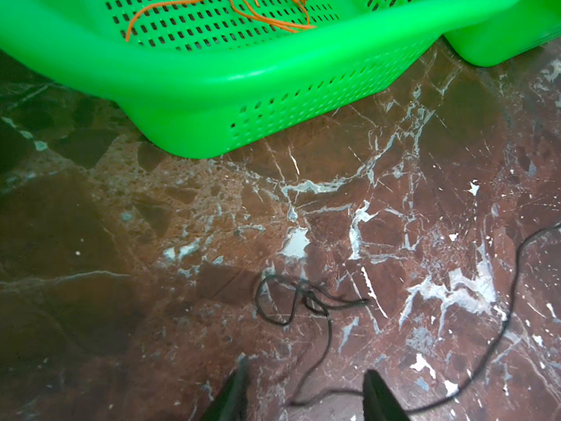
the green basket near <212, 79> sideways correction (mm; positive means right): -25
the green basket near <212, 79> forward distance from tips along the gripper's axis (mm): 27
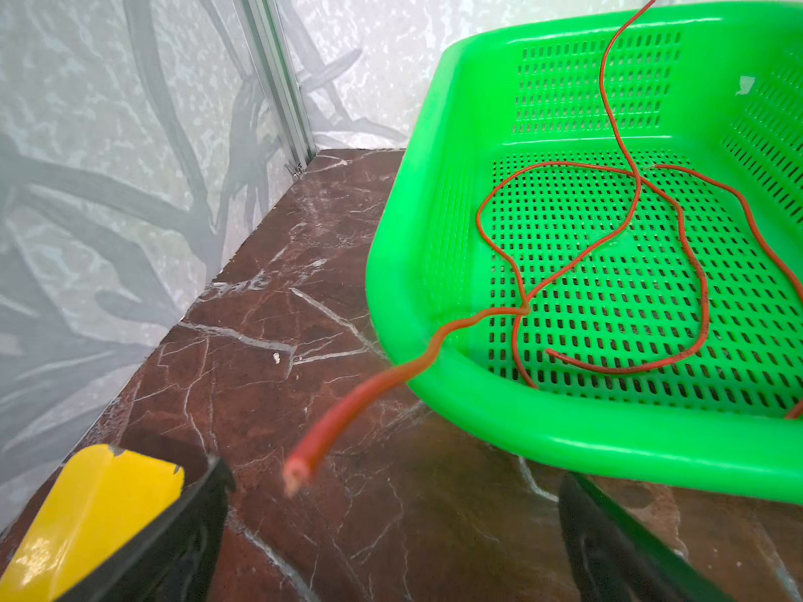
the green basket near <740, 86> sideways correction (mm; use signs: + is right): 287
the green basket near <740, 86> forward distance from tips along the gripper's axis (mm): 252
